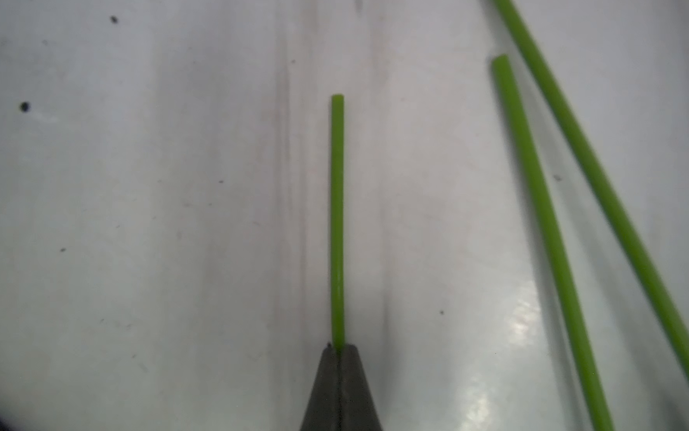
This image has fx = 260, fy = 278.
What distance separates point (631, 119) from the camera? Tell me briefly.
Estimated at 9.1 cm.
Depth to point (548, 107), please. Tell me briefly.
Approximately 9.5 cm.
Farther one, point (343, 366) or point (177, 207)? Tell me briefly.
Point (177, 207) is more distant.
